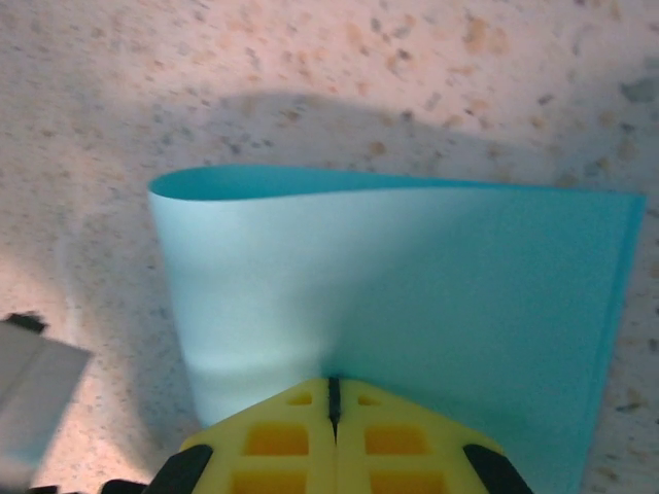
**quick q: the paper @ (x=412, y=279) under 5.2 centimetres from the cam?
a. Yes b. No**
b

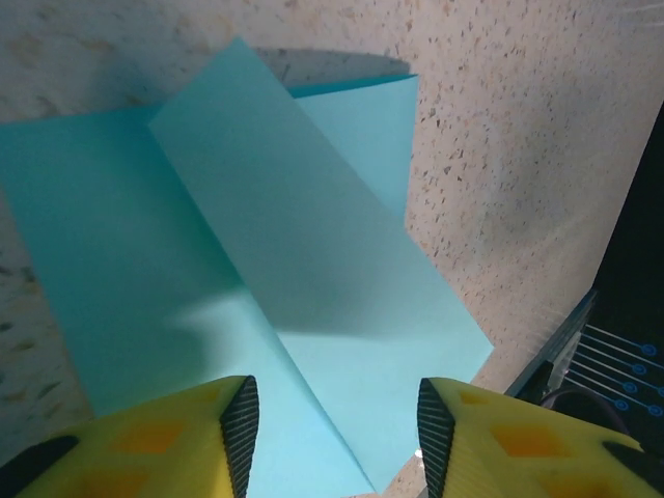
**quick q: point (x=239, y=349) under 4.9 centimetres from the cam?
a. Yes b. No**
b

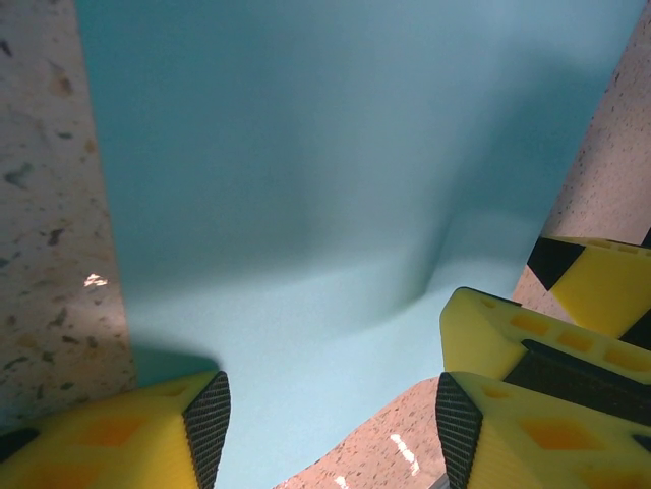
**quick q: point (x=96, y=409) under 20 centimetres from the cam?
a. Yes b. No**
a

